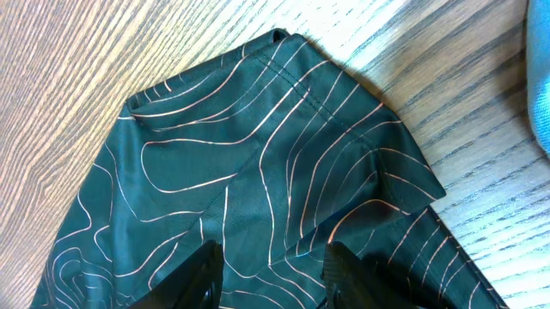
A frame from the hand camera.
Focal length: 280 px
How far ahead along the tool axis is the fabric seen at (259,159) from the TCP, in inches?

2.5 inches

